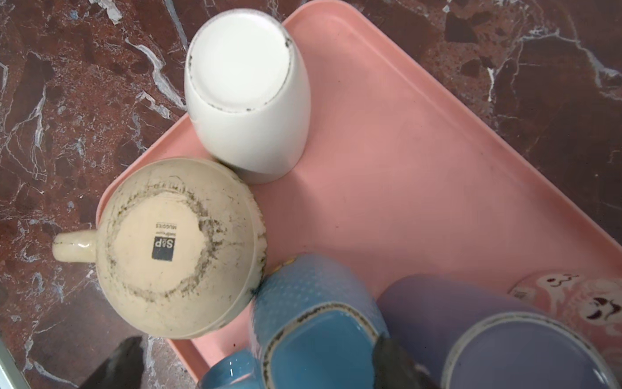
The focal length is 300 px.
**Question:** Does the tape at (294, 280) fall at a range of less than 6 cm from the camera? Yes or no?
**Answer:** not in frame

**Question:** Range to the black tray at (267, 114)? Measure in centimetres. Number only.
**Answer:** black tray not found

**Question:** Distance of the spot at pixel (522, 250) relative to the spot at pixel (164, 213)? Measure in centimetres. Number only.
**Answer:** 24.6

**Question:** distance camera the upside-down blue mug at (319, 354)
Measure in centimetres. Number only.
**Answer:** 12.6

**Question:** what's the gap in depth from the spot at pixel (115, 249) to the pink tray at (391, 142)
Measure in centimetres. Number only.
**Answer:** 11.5

